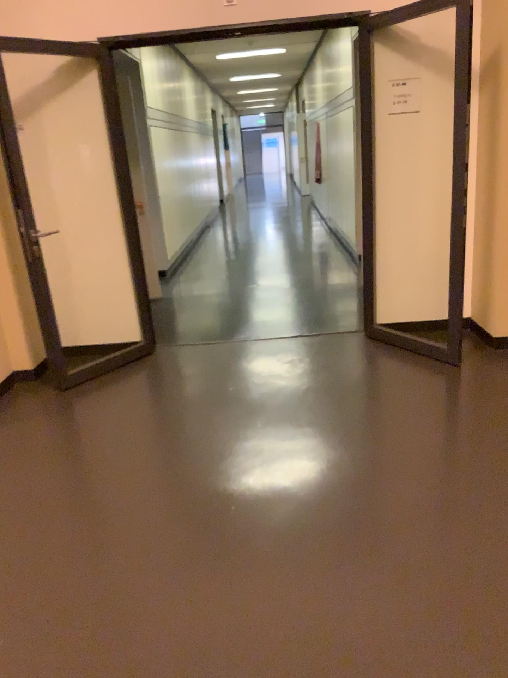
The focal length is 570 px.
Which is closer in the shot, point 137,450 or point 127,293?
point 137,450

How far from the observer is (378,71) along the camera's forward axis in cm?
376

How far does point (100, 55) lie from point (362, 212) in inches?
81.1

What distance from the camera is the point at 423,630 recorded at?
175cm

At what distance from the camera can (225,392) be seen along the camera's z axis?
11.8ft

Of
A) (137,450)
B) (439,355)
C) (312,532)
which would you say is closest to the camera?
(312,532)

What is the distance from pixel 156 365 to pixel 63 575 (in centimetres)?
210

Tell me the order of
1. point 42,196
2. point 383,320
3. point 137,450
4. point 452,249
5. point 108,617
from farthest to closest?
1. point 383,320
2. point 42,196
3. point 452,249
4. point 137,450
5. point 108,617

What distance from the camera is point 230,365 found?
158 inches

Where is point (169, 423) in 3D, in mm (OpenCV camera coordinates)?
(-476, 525, 3221)

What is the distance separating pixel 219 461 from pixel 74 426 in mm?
994

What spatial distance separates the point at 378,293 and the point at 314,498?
220cm

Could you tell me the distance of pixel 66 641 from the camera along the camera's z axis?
1.82 metres

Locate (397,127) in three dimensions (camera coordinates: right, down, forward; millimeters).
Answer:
(989, -1402, 3883)

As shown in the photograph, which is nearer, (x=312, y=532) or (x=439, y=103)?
(x=312, y=532)

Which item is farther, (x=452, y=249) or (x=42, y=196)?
(x=42, y=196)

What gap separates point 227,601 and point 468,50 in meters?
3.22

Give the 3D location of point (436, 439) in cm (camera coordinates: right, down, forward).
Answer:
(91, 54, 281)

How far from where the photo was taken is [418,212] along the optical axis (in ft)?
13.4

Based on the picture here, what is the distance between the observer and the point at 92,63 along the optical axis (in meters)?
3.79

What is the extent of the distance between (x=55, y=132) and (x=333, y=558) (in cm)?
336

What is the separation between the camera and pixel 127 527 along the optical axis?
7.70 feet

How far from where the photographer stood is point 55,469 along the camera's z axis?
2.84 metres
